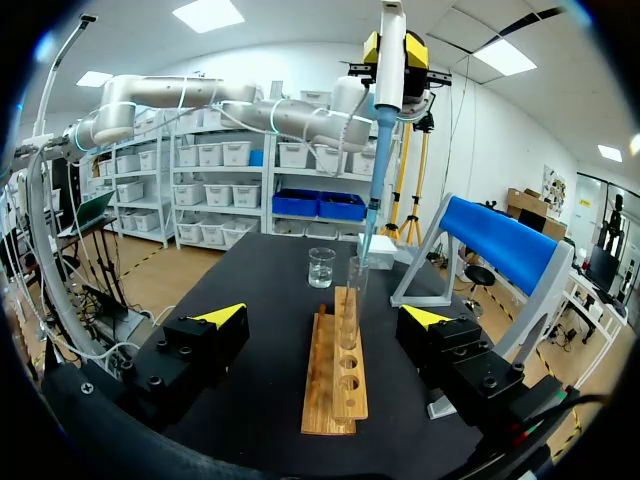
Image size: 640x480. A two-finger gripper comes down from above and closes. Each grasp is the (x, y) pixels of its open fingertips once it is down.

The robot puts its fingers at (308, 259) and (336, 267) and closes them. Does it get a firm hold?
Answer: Yes

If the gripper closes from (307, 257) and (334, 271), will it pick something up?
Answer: Yes

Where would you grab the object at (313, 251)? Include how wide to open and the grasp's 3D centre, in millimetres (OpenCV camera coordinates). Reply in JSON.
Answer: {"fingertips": [[304, 262], [337, 265]], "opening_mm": 82, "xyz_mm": [-8, 73, 515]}

